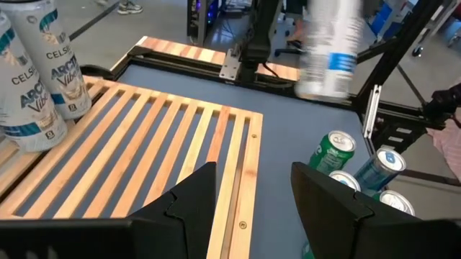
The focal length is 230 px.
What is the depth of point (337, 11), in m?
0.239
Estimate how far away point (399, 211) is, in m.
0.061
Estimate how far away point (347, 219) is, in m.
0.063
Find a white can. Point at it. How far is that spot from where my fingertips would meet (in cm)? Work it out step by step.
Where the fingertips would meet: at (254, 172), depth: about 11.0 cm
White can: at (333, 32), depth: about 24.3 cm
Ahead = object depth - fingertip depth = 24.3 - 11.0 = 13.3 cm
Right of the fingertips: about 9.6 cm
Down from the fingertips: about -12.3 cm
Total distance = sqrt(ahead^2 + right^2 + down^2) = sqrt(13.3^2 + 9.6^2 + (-12.3)^2) = 20.5 cm
